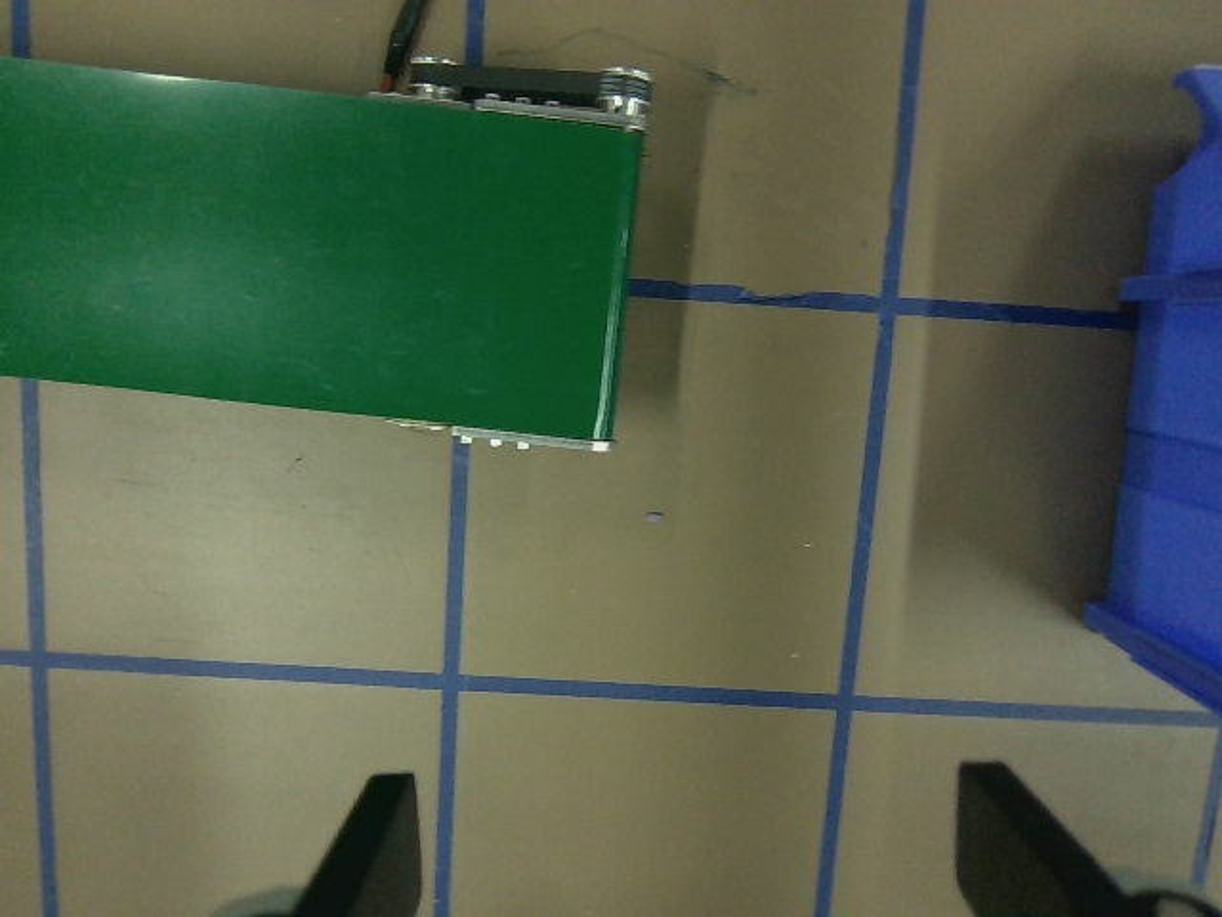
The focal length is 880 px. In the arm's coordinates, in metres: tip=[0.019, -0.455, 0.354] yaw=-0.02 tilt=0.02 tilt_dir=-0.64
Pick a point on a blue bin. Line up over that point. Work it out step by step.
Blue bin: at (1159, 612)
Going straight down, the gripper lands at: (629, 495)
Error right in the image ≈ 0.282 m
Error up in the image ≈ -0.061 m
Image right, in the arm's axes = (cos(yaw), sin(yaw)) = (cos(-0.02), sin(-0.02)) = (1.000, -0.020)
Image up, in the arm's axes = (-sin(yaw), cos(yaw)) = (0.020, 1.000)
Move = error right × image right + error up × image up = 0.282 × (1.000, -0.020) + (-0.061) × (0.020, 1.000) = (0.281, -0.067) m
New position = tip + move = (0.019, -0.455) + (0.281, -0.067) = (0.300, -0.522) m
Distance to move = √(0.281² + (-0.067)²) = 0.289 m
Lined up to begin with (within 0.02 m)? 0.289 ≥ 0.02, so no
